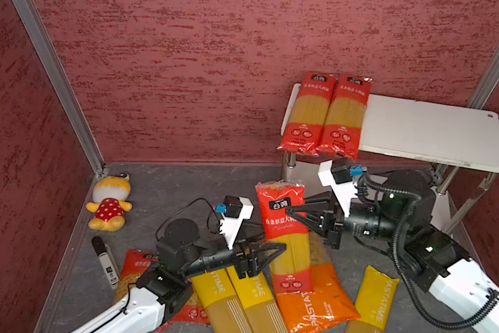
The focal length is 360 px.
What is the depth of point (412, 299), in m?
0.511
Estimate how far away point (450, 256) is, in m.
0.518
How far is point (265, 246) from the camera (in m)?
0.651
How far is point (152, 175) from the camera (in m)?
1.209
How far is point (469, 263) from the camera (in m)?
0.509
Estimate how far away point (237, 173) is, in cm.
120.8
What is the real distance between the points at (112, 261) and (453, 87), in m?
1.085
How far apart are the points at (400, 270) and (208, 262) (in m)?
0.319
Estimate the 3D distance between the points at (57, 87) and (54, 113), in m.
0.074
